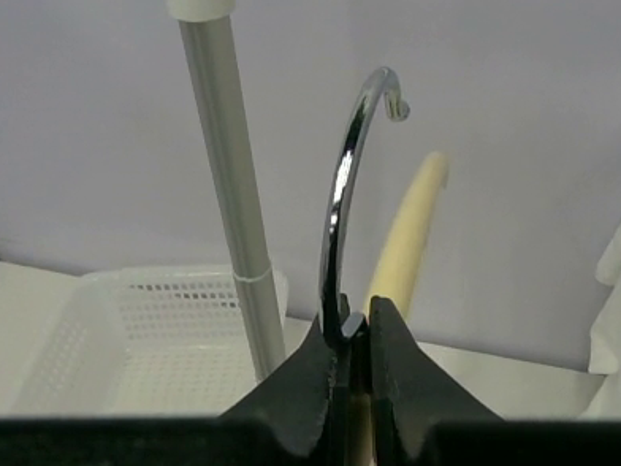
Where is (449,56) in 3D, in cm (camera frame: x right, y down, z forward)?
(10.7, -13.6, 46.9)

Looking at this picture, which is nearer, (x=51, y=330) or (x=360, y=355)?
(x=360, y=355)

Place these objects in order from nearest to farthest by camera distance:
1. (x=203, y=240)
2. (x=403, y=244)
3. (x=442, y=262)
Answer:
(x=403, y=244) < (x=442, y=262) < (x=203, y=240)

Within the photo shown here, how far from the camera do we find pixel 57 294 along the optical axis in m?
0.877

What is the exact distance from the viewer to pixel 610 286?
1.865ft

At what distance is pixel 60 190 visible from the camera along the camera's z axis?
0.773m

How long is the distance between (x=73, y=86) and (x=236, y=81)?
438 millimetres

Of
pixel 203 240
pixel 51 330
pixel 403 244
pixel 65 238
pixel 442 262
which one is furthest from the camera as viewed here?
pixel 65 238

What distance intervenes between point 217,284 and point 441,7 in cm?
40.7

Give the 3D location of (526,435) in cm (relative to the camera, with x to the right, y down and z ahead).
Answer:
(1.2, 1.1, 3.3)

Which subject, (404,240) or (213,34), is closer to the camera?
(404,240)

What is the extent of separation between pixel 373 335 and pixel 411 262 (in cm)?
6.4

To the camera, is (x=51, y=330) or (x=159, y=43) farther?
(x=51, y=330)

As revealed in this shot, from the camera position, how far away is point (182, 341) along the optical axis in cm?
76.8

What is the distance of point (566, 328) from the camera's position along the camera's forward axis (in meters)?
0.631

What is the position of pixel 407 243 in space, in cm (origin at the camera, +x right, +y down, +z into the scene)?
(2.9, 0.3, 18.1)

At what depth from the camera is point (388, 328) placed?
0.117 m

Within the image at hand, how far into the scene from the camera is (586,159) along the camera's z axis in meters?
0.485

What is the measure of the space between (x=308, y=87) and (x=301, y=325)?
33.1 centimetres

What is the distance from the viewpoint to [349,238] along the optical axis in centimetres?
65.0

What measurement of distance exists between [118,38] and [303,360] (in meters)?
0.542

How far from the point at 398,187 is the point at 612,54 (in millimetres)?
221

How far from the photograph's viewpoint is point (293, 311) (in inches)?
30.64
